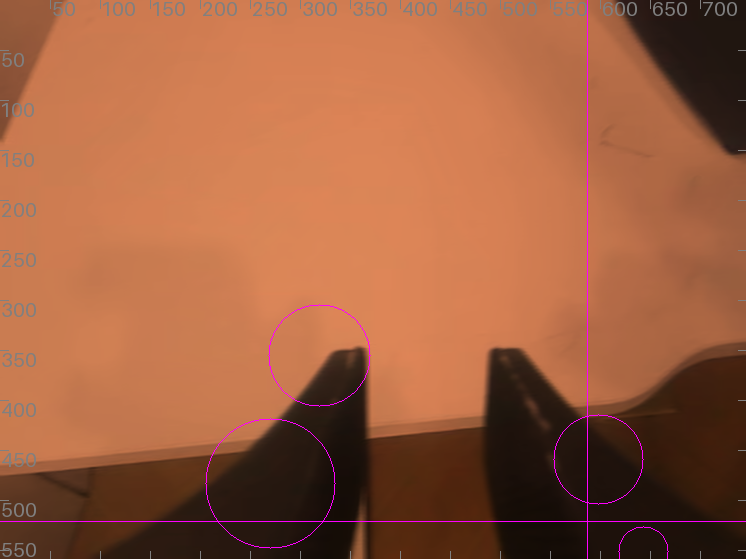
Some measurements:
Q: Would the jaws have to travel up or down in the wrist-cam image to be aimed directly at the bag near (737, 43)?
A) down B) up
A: B
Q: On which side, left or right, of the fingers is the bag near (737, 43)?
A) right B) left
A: A
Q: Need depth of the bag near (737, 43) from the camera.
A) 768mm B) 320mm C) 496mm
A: B
